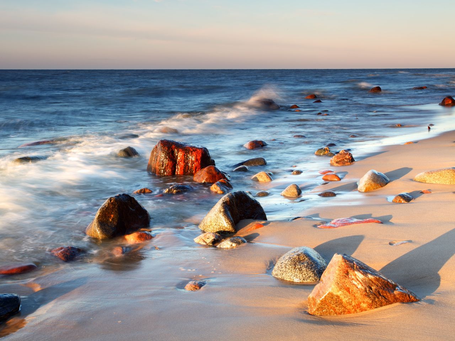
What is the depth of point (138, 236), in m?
3.963
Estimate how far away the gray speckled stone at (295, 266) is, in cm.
270.1
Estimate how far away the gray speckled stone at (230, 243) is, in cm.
350.4
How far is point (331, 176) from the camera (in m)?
5.941
